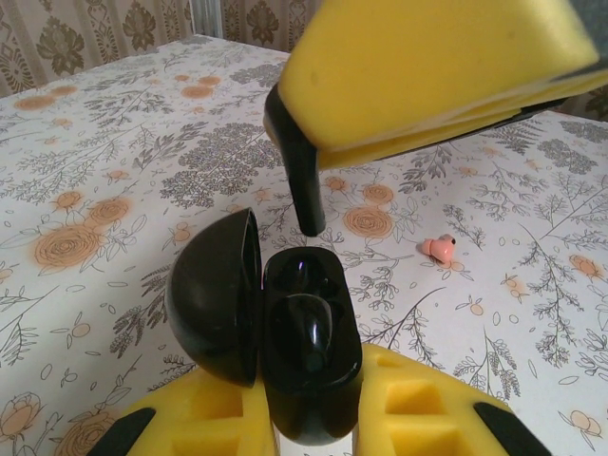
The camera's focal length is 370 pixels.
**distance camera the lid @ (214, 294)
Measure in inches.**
2.5 in.

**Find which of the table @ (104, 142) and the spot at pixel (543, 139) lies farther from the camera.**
The spot at pixel (543, 139).

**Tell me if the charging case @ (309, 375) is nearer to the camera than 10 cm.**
Yes.

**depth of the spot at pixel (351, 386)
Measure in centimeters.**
6.6 cm.

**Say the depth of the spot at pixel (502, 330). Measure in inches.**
8.9 in.

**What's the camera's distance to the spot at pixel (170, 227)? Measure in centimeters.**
27.7 cm.

